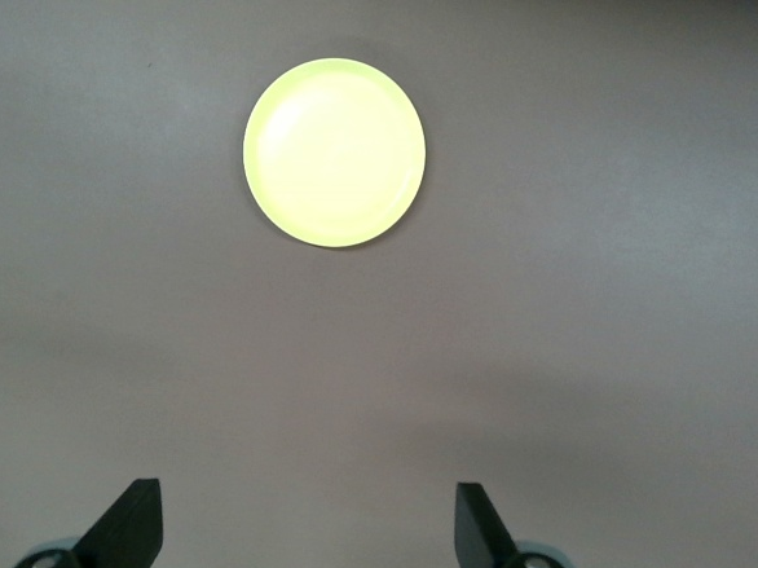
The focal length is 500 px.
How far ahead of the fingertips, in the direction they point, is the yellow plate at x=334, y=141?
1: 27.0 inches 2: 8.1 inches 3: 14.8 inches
3
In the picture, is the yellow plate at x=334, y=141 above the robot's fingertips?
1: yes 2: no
1
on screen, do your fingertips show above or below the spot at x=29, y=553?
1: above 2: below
1
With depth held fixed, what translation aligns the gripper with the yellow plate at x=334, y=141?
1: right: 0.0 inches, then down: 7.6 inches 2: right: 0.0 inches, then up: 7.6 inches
2
